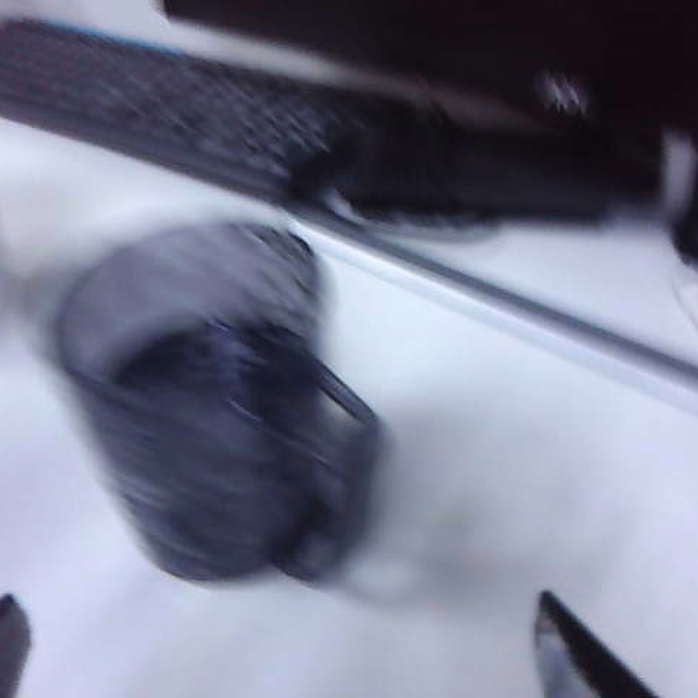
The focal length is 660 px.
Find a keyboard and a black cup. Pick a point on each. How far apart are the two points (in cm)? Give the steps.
Keyboard: at (252, 131), depth ≈ 41.3 cm
Black cup: at (245, 420), depth ≈ 16.9 cm
Gap across the image ≈ 15.6 cm
Depth gap = 41.3 - 16.9 = 24.4 cm
Total distance = √(gap across the image² + depth gap²) = √(15.6² + 24.4²) = 29.0 cm
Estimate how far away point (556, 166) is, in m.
0.357
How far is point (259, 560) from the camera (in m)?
0.210
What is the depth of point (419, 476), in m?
0.248
